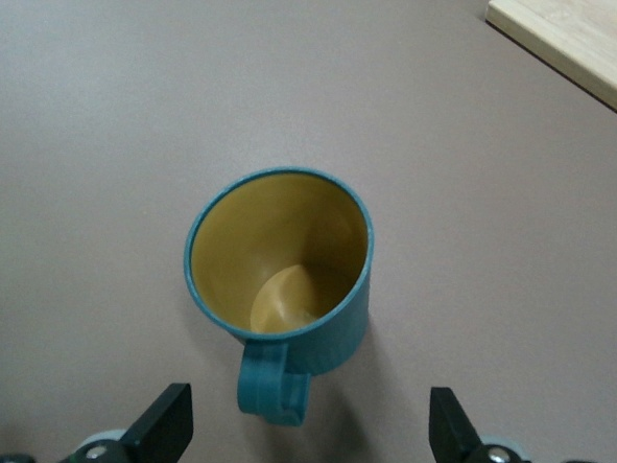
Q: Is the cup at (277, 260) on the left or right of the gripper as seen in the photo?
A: Left
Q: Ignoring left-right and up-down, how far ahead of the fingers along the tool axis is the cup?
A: 97 millimeters
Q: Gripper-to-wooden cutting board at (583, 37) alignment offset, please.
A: 219 millimeters to the right and 232 millimeters up
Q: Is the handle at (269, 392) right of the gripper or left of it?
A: Left
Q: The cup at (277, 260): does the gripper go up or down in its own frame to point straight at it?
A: Up
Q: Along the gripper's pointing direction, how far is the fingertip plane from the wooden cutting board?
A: 199 millimeters
